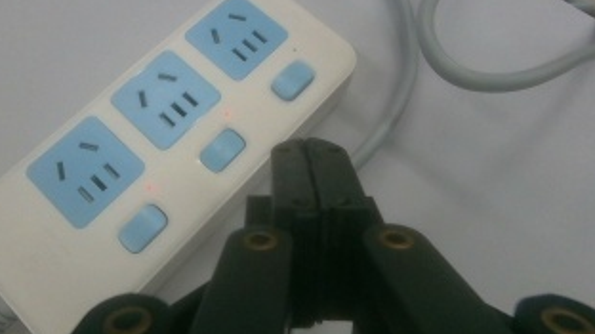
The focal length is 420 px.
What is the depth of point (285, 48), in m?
0.182
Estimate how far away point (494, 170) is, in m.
0.199
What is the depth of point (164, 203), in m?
0.157
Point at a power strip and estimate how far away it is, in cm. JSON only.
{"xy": [153, 146], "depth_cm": 16.4}
